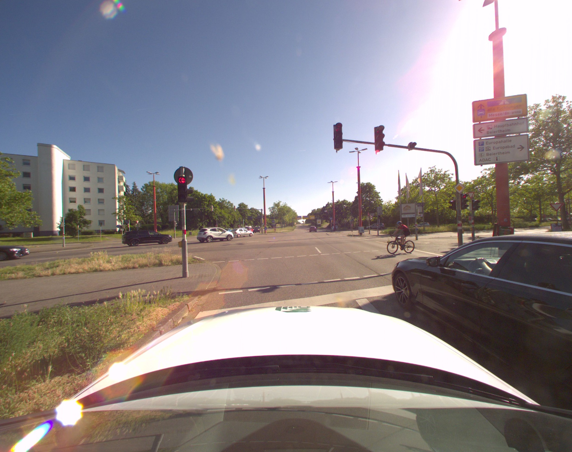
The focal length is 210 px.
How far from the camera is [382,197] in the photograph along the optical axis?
215 feet

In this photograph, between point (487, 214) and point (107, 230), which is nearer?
point (107, 230)

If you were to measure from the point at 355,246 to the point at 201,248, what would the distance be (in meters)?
11.5

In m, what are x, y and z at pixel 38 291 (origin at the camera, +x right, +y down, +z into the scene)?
(-6.82, 1.79, 5.80)

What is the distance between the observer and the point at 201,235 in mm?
22655

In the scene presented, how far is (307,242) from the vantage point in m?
20.2

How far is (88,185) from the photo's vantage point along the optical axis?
54.3 meters

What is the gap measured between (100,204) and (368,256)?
229ft

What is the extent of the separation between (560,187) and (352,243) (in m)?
24.6

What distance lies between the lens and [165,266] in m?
9.08

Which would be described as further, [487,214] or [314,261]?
[487,214]

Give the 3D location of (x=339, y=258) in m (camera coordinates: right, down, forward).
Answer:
(2.33, 1.58, 10.08)

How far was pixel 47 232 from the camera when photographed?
156ft

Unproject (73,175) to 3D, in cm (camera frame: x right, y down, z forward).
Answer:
(-5349, -1204, 5294)

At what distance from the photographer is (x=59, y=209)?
49.6m

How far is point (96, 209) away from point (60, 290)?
6600cm

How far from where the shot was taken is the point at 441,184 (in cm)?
3744

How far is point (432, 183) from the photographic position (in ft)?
115

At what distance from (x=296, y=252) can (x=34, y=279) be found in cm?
1072

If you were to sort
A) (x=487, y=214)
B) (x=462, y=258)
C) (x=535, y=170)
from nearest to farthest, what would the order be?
(x=462, y=258), (x=535, y=170), (x=487, y=214)

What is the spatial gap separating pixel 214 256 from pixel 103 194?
63.3 metres

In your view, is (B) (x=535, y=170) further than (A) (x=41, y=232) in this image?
No

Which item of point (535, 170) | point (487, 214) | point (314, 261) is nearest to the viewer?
point (314, 261)
